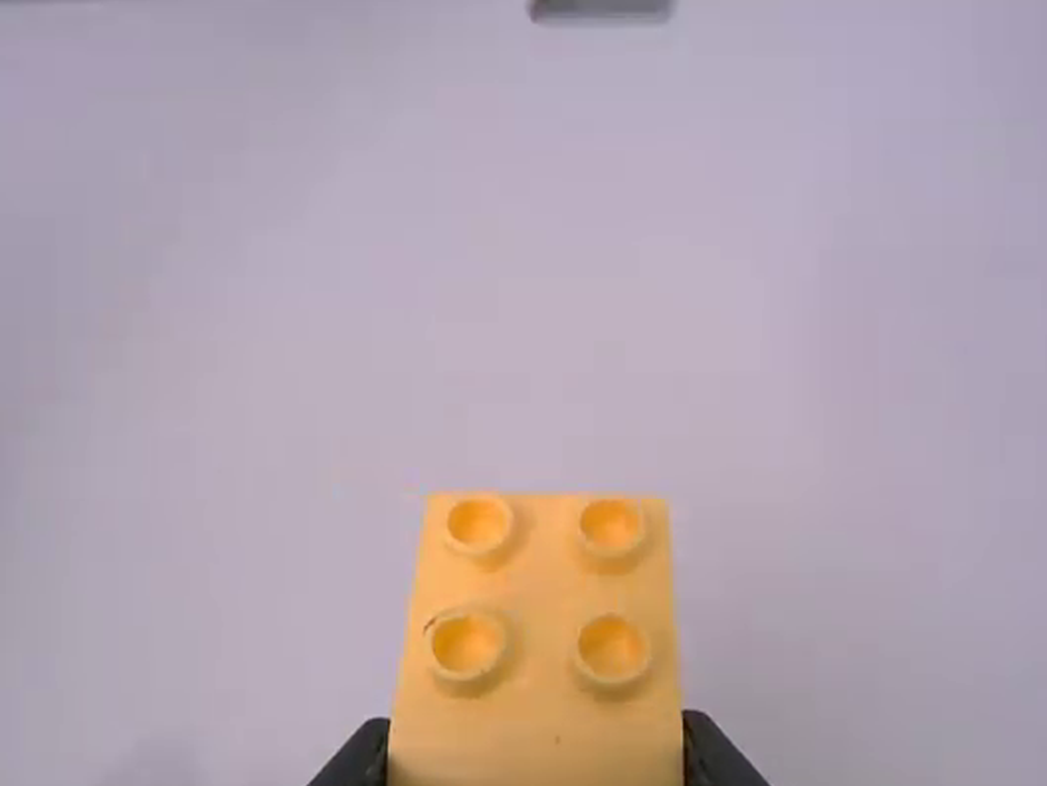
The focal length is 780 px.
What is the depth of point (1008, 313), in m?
0.24
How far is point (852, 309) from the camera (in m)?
0.25
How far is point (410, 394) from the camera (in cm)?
28.4
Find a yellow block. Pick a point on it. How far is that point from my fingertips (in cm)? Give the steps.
Where the fingertips would meet: at (538, 760), depth: about 9.5 cm
Yellow block: at (537, 749), depth: about 8.1 cm
Forward = object depth - fingertip depth = 8.1 - 9.5 = -1.4 cm
Right of the fingertips: about 0.0 cm
Down from the fingertips: about -0.6 cm
Straight-line distance = sqrt(forward^2 + right^2 + down^2) = sqrt((-1.4)^2 + 0.0^2 + (-0.6)^2) = 1.5 cm
